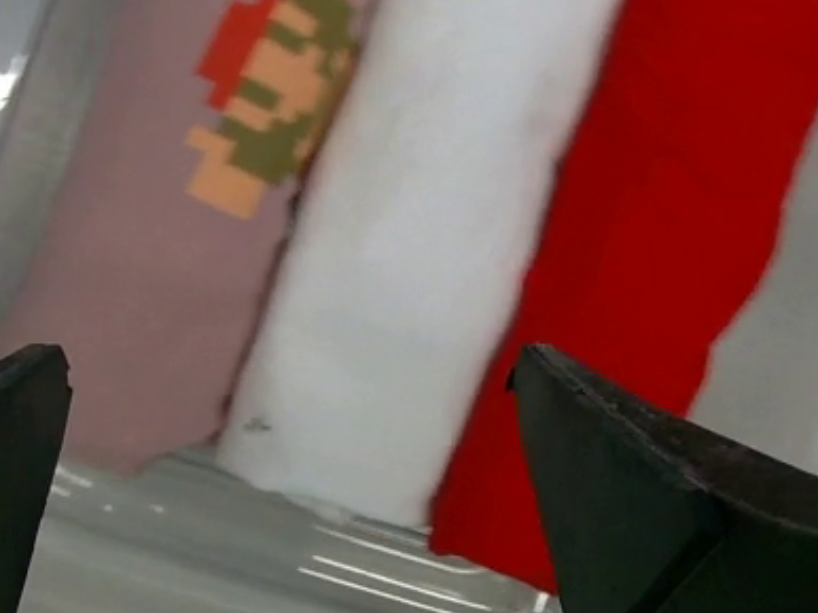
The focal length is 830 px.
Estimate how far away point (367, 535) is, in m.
0.341
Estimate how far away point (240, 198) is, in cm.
26.8
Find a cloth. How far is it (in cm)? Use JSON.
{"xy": [732, 30], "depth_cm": 29.2}
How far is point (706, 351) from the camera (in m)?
0.302
